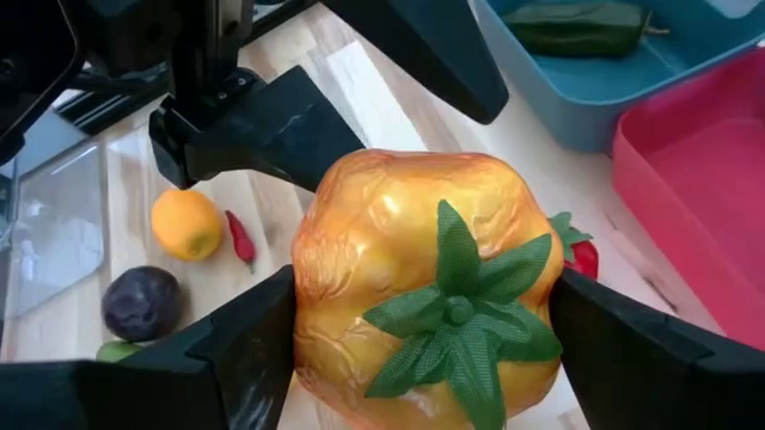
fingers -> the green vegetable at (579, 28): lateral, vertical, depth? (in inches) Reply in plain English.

Approximately 6.0 inches to the right, 3.6 inches up and 10.7 inches forward.

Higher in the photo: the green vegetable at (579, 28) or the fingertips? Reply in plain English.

In the photo, the green vegetable at (579, 28) appears higher than the fingertips.

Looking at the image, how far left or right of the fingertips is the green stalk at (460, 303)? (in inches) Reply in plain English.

Approximately 0.2 inches to the right.

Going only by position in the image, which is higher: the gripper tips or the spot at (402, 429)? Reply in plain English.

In the image, the gripper tips appear higher than the spot at (402, 429).

